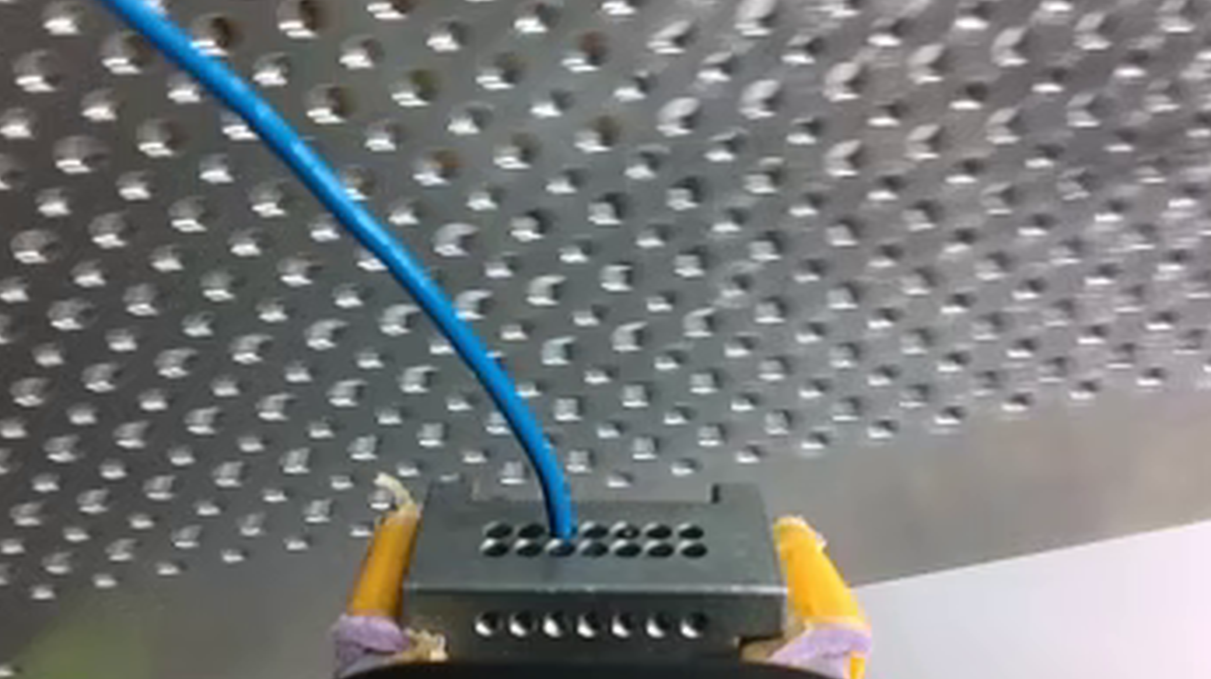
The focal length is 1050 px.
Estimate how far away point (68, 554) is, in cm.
32.4
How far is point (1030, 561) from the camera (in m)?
0.39
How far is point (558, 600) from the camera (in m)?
0.11
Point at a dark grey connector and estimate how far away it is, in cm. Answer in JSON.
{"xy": [589, 561], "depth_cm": 11.6}
